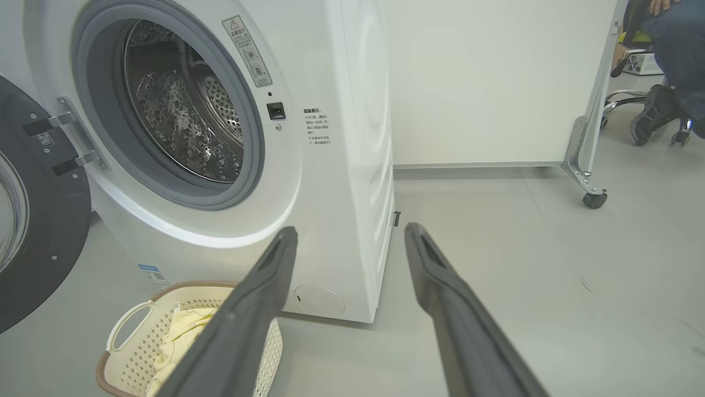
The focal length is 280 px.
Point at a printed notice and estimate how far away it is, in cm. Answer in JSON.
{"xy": [316, 119], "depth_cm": 33.6}
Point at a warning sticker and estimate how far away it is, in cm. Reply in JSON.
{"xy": [233, 25], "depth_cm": 31.2}
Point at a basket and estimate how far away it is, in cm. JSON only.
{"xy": [125, 371], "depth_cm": 46.5}
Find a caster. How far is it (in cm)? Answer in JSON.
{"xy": [593, 200], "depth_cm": 78.2}
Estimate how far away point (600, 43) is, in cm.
72.1
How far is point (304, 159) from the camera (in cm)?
37.2
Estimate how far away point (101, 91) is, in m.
0.427
